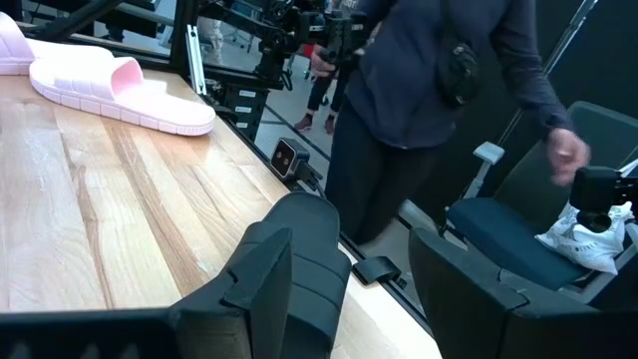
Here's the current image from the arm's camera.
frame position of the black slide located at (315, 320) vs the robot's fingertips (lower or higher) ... lower
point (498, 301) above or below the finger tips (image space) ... below
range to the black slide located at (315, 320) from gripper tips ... 128mm
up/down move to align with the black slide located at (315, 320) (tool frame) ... down: 104mm
